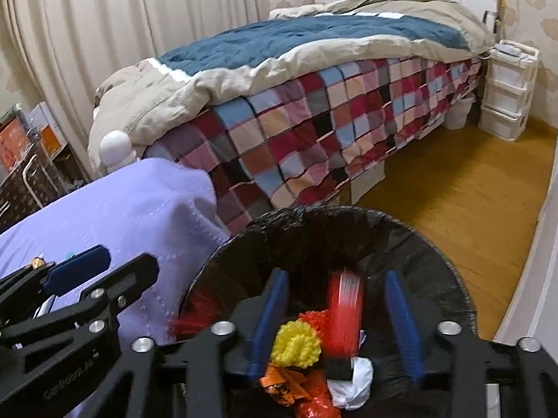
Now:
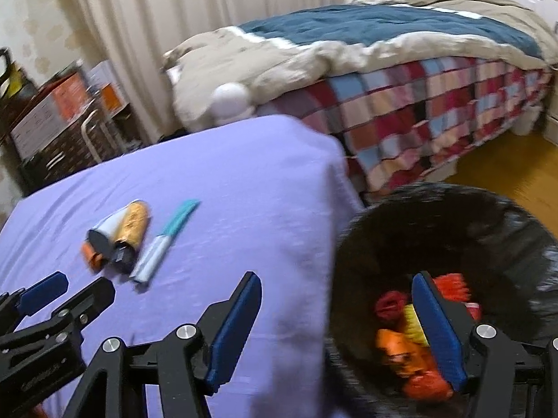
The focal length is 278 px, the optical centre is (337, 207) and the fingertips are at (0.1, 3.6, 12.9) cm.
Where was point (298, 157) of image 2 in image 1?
[149, 203]
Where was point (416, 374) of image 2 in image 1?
[299, 402]
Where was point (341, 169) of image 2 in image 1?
[197, 206]
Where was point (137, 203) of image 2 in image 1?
[37, 259]
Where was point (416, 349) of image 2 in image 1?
[291, 377]
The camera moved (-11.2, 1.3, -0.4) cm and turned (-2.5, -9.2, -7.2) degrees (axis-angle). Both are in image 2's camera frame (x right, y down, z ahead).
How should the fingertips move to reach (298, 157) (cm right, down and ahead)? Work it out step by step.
Match in image 1: (149, 203)
Lens distortion: too large to triangulate
Estimated depth: about 27.2 cm
Right of the camera = (x - centre x) * depth / focal length = (298 - 337) * 27.2 / 278 = -3.8 cm
Down from the camera = (y - centre y) * depth / focal length = (157 - 207) * 27.2 / 278 = -4.9 cm
Offset = (right, down, depth) - fingertips = (-3.8, -4.9, 27.2) - (0.1, 3.6, 12.9) = (-3.9, -8.5, 14.3) cm
Would closing now pinch that exact spot? no
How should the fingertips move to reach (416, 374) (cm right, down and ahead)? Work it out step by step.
Match in image 1: (299, 402)
Lens distortion: too large to triangulate
Estimated depth: about 25.9 cm
Right of the camera: about 8.8 cm
Down from the camera: about 18.6 cm
Offset = (right, down, depth) - fingertips = (8.8, 18.6, 25.9) - (0.1, 3.6, 12.9) = (8.7, 15.0, 13.0) cm
Would closing now pinch that exact spot? no
